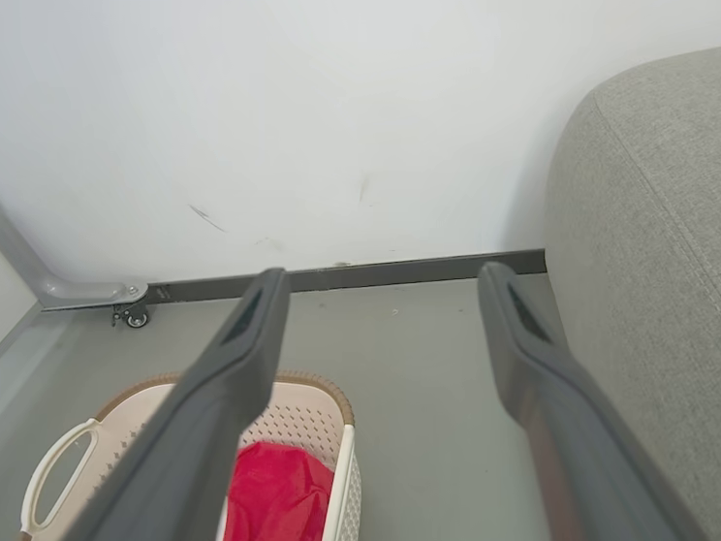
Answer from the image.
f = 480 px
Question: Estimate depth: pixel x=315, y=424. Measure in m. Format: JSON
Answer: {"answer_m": 0.505}

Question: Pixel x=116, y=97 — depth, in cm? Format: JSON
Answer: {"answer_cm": 60.9}

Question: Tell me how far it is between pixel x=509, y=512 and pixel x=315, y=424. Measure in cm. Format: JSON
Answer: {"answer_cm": 22.0}

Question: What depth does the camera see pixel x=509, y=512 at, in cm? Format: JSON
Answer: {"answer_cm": 49.5}

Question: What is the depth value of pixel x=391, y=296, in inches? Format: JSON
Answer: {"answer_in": 30.2}

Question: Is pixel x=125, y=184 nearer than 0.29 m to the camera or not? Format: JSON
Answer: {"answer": false}

